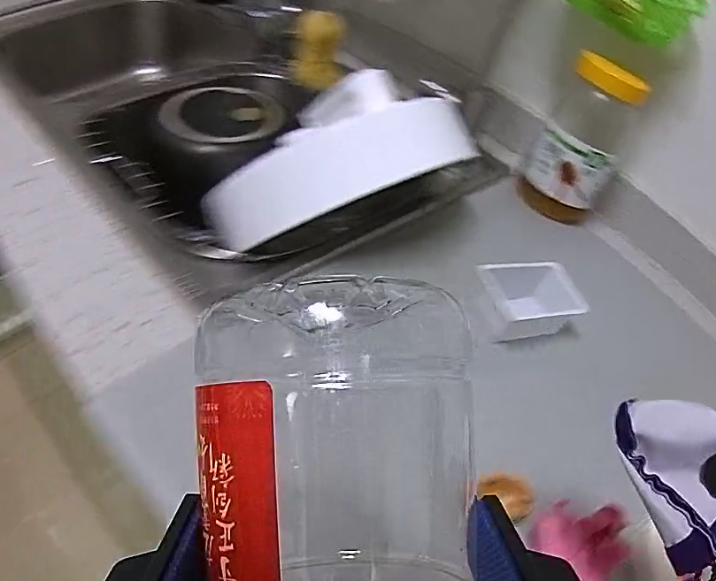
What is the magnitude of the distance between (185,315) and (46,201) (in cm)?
18.2

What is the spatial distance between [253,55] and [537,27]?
1.322 feet

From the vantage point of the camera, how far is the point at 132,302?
350mm

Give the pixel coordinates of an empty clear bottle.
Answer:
(337, 485)

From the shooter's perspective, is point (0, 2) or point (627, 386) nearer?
point (627, 386)

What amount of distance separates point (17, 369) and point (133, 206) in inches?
40.05

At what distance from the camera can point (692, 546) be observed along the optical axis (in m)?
0.171

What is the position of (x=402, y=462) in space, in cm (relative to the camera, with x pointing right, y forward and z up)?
(0.8, 8.8, -2.9)

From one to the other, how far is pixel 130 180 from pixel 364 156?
227mm

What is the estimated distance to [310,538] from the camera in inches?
3.21

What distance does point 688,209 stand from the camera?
0.511 m

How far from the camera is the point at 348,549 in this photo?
0.268 feet

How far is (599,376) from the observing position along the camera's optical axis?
0.406 metres

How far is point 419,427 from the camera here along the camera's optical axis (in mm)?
91

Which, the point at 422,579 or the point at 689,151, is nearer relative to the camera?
the point at 422,579

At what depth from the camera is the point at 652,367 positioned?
17.05 inches

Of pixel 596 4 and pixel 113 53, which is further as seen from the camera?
pixel 113 53

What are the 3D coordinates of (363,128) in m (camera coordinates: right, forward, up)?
(0.004, 0.354, 0.109)
